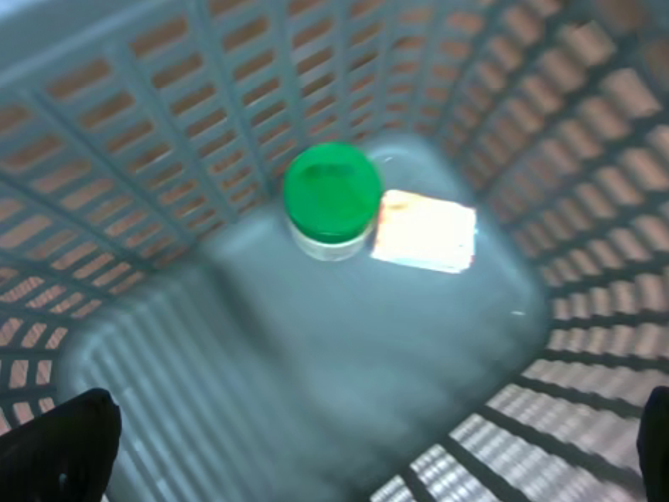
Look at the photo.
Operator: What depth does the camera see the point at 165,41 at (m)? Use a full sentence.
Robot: Looking through the camera, the point at 165,41 is about 0.199 m away.
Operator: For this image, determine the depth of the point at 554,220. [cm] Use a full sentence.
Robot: In camera coordinates, the point at 554,220 has a depth of 31.5 cm.
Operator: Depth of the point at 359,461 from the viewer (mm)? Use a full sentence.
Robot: In this image, the depth of the point at 359,461 is roughly 350 mm.
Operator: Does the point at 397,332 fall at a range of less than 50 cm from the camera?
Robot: Yes.
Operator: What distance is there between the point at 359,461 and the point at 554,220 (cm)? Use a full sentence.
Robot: Taking depth into account, the point at 359,461 and the point at 554,220 are 23.1 cm apart.
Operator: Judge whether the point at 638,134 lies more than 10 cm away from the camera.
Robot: Yes.
